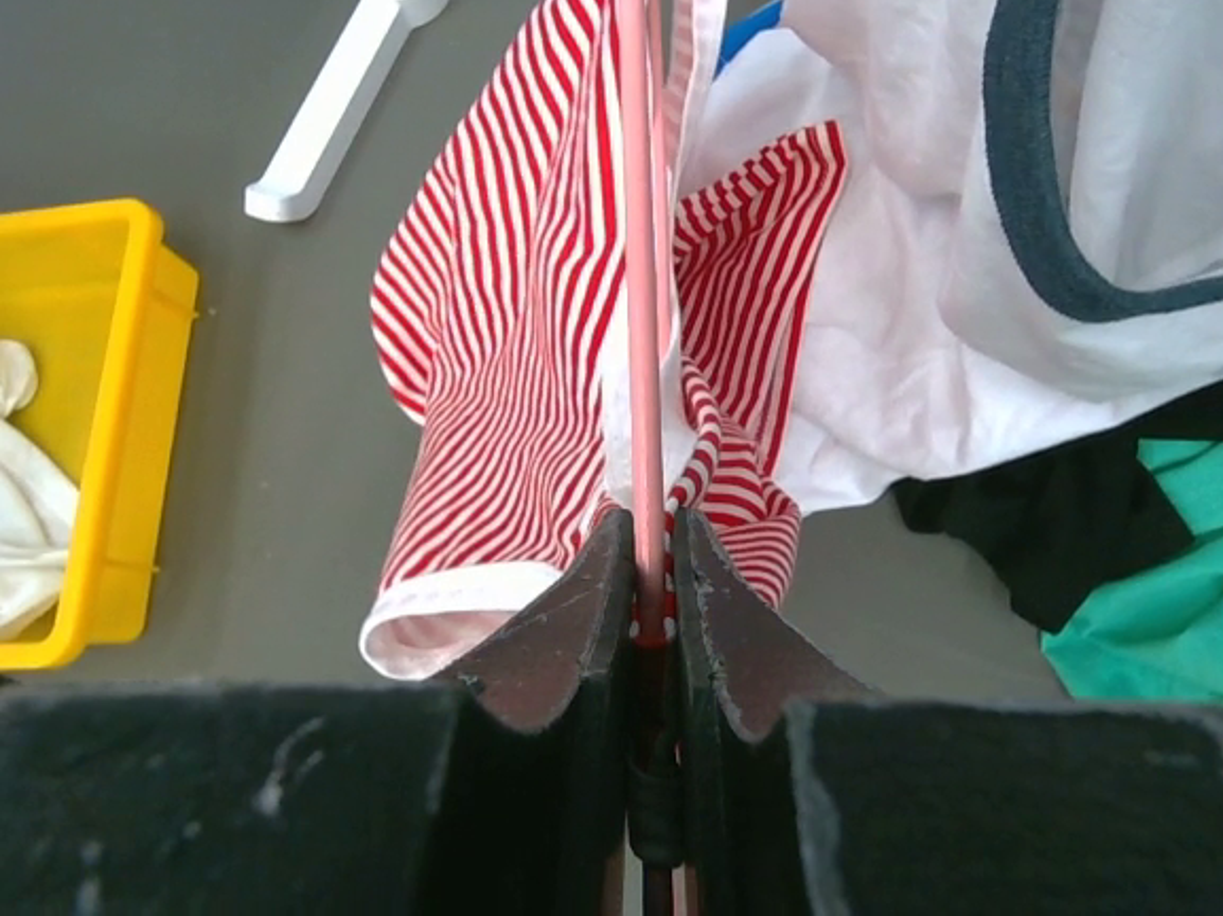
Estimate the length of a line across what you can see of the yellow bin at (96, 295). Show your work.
Actual size ~ 23.6 cm
Edges: (98, 204), (98, 643)
Apparent size = 643 - 204 = 439 px
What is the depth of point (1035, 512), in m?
0.349
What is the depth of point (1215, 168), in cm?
21.2
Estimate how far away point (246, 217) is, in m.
0.511
